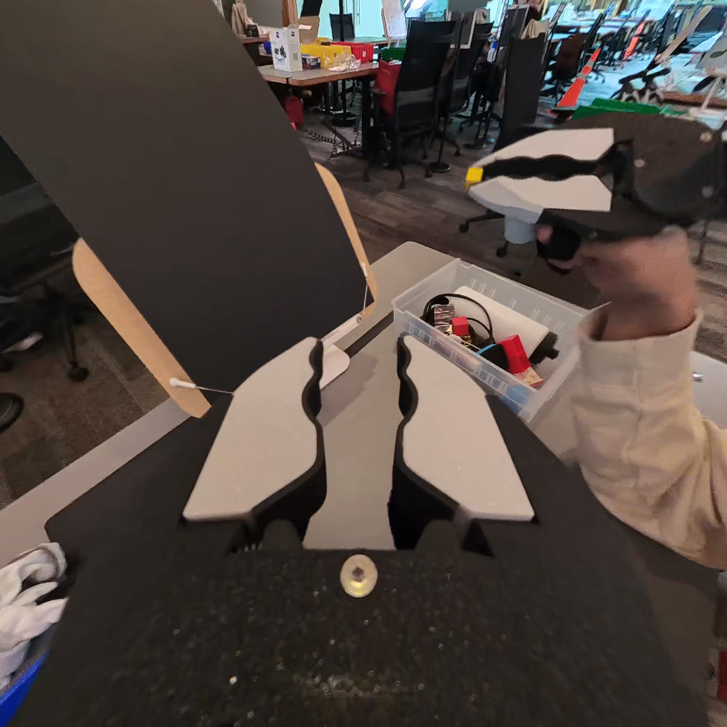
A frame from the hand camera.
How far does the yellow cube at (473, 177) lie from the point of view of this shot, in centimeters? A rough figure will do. 23 cm
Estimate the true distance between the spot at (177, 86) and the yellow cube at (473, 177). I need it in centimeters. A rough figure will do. 36 cm
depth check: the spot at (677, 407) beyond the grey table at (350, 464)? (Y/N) N
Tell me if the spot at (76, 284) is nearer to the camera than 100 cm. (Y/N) N
